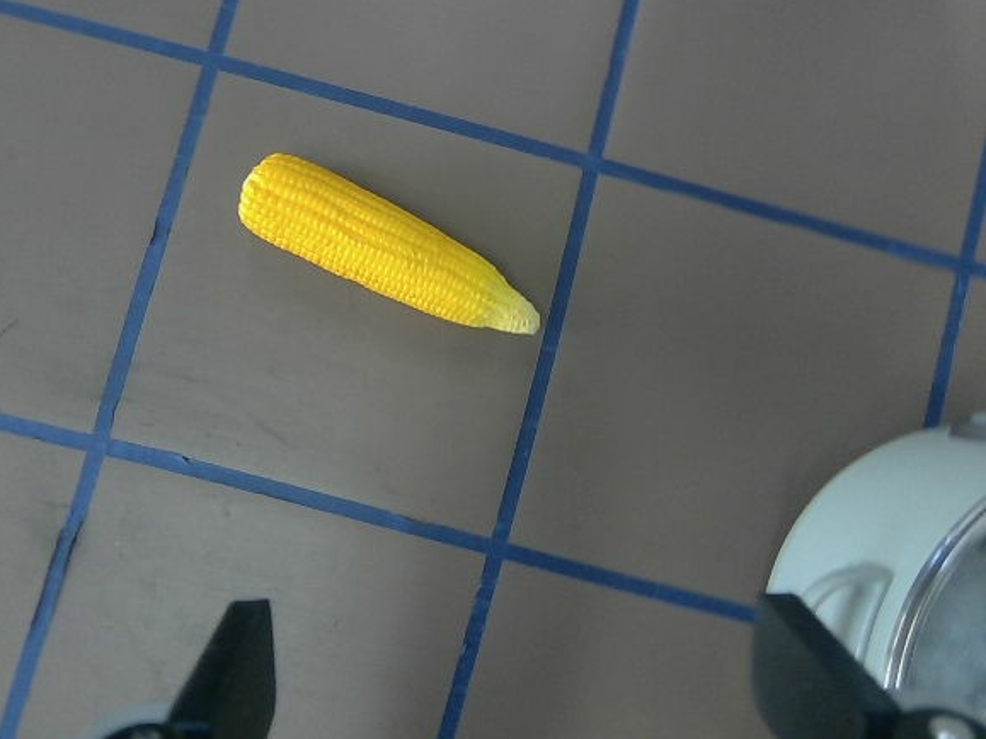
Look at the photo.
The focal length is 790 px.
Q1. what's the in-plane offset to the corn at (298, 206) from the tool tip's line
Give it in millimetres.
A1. The move is 93 millimetres left and 97 millimetres up.

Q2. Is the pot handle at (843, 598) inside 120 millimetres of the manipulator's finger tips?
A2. no

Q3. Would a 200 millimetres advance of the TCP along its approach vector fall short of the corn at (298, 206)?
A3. yes

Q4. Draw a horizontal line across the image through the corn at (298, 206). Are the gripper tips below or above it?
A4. The gripper tips appear below the corn at (298, 206) in the image.

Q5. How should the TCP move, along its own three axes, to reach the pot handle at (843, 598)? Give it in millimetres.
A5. The TCP reaches the pot handle at (843, 598) after a tool-frame translation of 172 millimetres right, 87 millimetres down and 196 millimetres forward.

